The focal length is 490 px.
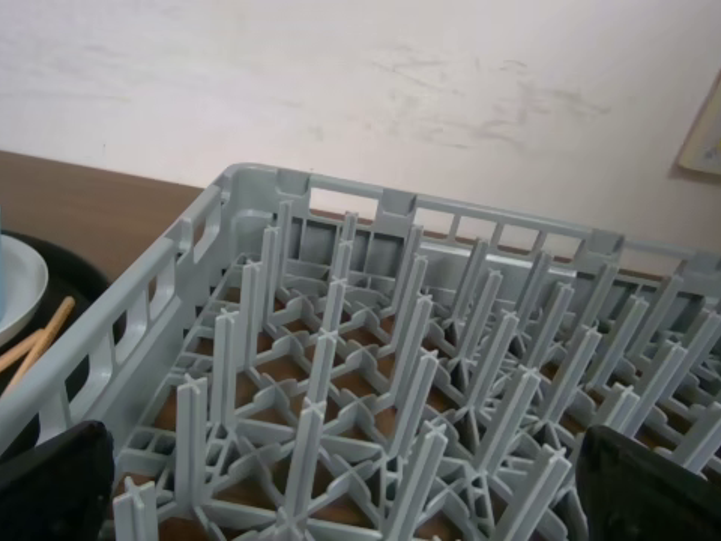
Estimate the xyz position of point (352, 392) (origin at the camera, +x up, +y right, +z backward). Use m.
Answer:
(-0.082, -0.006, -0.327)

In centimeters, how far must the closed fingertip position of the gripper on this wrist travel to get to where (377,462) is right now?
20.5

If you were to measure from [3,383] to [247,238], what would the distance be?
0.22m

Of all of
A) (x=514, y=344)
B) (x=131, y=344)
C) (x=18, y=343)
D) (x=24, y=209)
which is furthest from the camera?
(x=24, y=209)

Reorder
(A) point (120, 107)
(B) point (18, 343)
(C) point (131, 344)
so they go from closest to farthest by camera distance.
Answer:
(C) point (131, 344) → (B) point (18, 343) → (A) point (120, 107)

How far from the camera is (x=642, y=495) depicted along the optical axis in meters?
0.08

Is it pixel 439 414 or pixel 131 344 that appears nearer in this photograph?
pixel 131 344

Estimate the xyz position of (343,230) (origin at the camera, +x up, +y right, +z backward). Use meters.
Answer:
(0.035, -0.015, -0.424)

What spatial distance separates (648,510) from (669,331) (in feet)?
1.55

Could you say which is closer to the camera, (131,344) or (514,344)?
(131,344)

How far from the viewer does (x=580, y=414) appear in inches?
14.06

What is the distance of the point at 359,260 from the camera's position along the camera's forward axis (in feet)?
1.52

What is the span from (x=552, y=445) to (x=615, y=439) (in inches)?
10.47

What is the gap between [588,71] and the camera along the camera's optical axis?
0.53 m

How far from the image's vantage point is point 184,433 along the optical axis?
22.4 centimetres

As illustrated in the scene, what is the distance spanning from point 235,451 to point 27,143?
55.4cm

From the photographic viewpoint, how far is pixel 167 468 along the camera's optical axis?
256mm

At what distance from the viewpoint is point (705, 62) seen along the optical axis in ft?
1.71

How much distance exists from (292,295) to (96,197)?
295 millimetres

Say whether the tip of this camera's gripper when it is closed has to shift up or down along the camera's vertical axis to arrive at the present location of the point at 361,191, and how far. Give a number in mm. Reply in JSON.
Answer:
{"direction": "up", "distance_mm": 106}

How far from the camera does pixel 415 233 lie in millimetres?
423

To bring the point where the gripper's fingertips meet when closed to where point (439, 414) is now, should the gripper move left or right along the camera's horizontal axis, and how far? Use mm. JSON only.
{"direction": "right", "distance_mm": 56}

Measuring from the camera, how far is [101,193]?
0.56 metres

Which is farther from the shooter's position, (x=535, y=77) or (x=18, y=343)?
(x=535, y=77)

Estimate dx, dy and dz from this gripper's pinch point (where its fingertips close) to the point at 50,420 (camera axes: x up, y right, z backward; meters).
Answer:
(-0.026, -0.122, -0.097)

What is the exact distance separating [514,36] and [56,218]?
0.52 meters

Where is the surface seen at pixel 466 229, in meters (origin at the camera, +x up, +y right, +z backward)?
(0.050, 0.129, -0.600)
